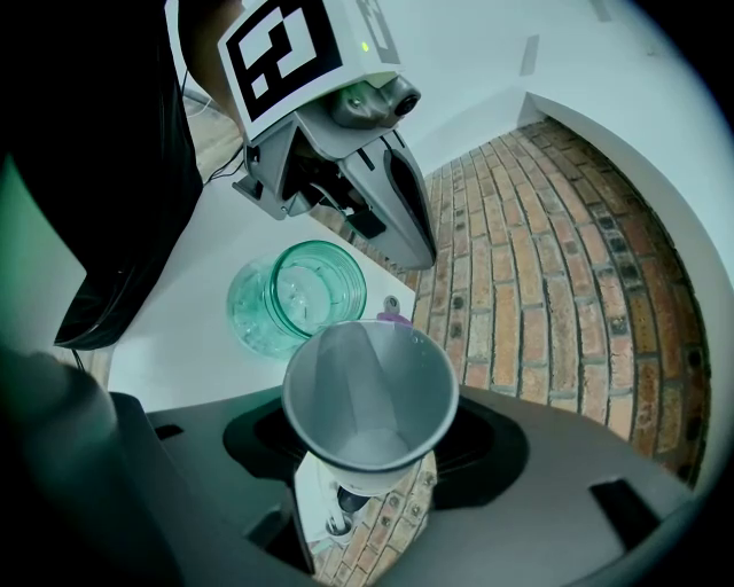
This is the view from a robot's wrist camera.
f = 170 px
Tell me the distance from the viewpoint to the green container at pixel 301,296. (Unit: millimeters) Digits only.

314

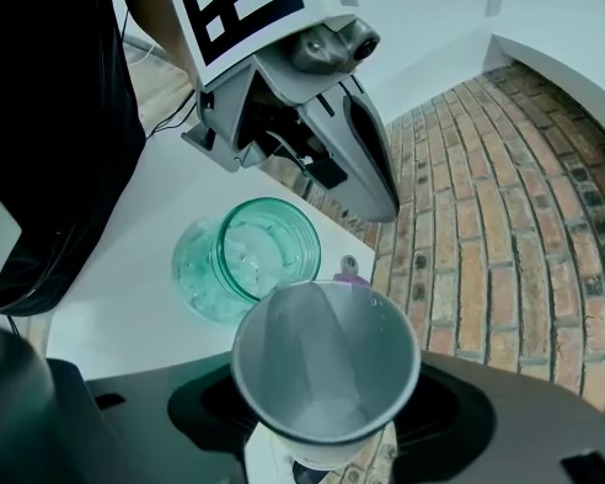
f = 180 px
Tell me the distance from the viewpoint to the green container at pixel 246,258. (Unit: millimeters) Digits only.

326

